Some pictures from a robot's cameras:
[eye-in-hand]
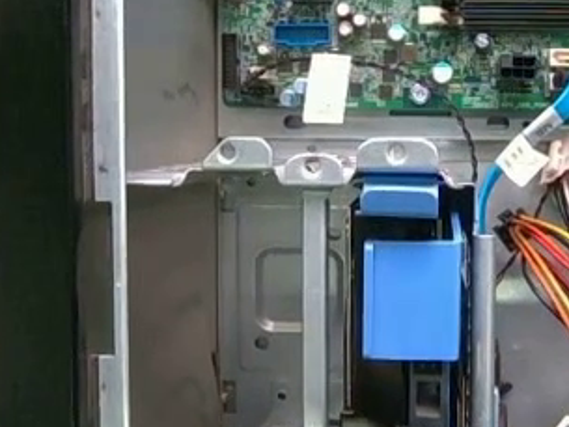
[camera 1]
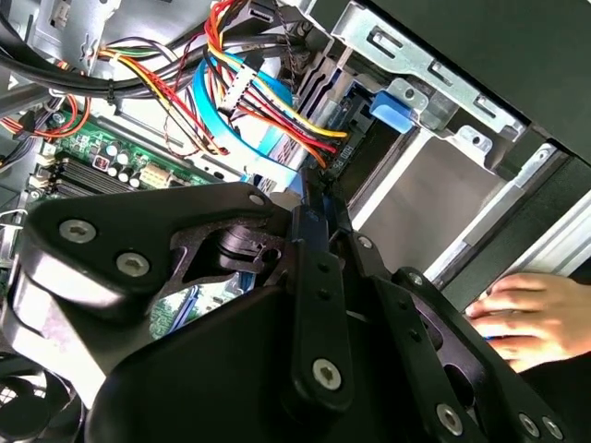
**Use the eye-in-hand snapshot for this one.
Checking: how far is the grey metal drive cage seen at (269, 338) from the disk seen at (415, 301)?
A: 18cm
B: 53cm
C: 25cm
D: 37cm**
A

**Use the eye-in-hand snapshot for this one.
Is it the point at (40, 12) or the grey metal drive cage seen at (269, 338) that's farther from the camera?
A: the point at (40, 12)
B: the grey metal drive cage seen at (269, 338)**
B

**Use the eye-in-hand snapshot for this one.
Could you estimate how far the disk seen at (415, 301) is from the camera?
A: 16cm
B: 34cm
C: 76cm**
A

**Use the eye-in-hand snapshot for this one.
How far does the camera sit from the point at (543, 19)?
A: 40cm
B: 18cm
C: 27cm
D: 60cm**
C

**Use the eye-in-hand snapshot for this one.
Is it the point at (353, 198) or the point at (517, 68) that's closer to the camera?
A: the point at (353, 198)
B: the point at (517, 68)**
A

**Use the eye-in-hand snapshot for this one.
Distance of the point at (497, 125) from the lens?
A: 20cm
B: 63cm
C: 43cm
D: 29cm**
D

